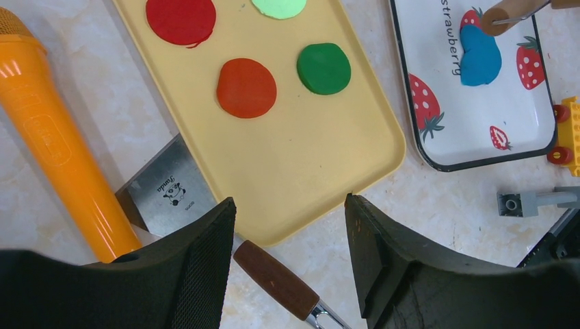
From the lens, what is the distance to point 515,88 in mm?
434

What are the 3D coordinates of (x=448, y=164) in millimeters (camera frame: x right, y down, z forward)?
(196, 0, 375)

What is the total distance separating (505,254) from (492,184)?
0.097 meters

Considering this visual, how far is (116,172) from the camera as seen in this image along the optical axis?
0.254 m

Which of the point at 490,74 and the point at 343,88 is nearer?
the point at 343,88

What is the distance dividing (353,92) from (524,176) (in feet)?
0.979

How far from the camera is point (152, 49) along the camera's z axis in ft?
0.895

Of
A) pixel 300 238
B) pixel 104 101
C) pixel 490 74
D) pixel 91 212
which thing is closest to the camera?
pixel 91 212

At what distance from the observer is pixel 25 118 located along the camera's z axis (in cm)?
20.8

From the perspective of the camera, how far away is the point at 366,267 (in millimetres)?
110

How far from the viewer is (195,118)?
11.00 inches

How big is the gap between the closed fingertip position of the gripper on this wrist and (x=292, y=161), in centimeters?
16.0

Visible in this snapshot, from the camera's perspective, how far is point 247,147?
0.293 metres

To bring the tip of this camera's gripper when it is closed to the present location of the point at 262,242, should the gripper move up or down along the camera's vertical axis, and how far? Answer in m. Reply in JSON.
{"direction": "down", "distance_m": 0.056}

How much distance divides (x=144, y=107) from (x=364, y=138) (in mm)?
229

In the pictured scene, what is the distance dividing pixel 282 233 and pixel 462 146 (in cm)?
26.7

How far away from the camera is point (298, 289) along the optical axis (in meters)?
0.233

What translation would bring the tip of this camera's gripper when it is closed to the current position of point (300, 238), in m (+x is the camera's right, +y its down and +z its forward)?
(0.006, 0.057, 0.155)

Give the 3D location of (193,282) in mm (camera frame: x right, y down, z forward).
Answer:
(-28, 32, 80)

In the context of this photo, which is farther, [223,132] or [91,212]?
[223,132]

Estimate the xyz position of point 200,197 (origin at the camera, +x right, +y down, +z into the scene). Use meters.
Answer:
(-0.088, 0.031, 0.274)

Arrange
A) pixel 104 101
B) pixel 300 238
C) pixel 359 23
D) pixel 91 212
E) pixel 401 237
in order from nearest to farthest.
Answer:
pixel 401 237 → pixel 91 212 → pixel 104 101 → pixel 300 238 → pixel 359 23

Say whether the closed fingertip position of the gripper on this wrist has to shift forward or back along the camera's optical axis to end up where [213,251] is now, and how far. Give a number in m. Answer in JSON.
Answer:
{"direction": "back", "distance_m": 0.047}

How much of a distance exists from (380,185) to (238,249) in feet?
0.595

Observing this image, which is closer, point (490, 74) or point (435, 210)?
point (435, 210)

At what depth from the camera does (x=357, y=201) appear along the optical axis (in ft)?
0.441

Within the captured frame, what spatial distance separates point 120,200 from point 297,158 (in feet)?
0.551
